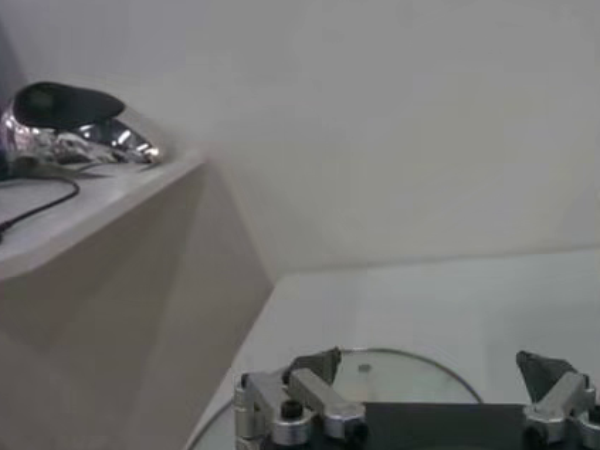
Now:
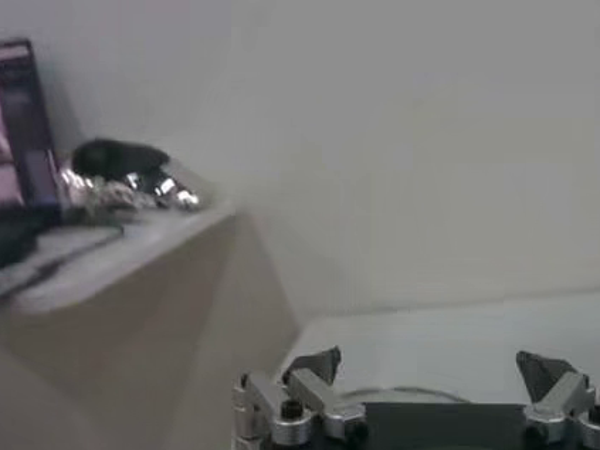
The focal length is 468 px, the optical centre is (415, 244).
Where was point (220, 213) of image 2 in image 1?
[185, 167]
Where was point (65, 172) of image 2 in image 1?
[8, 118]
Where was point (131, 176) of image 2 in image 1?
[83, 126]
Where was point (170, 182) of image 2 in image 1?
[128, 133]
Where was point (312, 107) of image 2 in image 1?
[280, 53]
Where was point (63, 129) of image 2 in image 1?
[1, 72]
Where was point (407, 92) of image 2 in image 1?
[382, 41]
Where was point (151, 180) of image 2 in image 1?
[105, 131]
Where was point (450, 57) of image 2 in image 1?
[428, 3]
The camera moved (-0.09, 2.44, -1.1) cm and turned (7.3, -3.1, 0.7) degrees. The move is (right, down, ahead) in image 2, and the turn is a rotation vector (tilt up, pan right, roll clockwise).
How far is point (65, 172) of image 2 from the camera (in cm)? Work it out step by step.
Match in image 1: (8, 118)
Lens distortion: small
Without the rotation = (8, 118) rotated by (-7.3, 3.1, -0.7) degrees = (58, 189)
Parallax in y = 189 - 172 = 17 px
Pixels from centre = 189 - 244 = -55 px
Depth = (focal length * move down - pixels from centre * move ahead) / parallax = (468 * 2.44 - (-55) * (-1.1)) / 17 = (1141.92 - 60.5) / 17 = 1081.42 / 17 = 63.6 cm
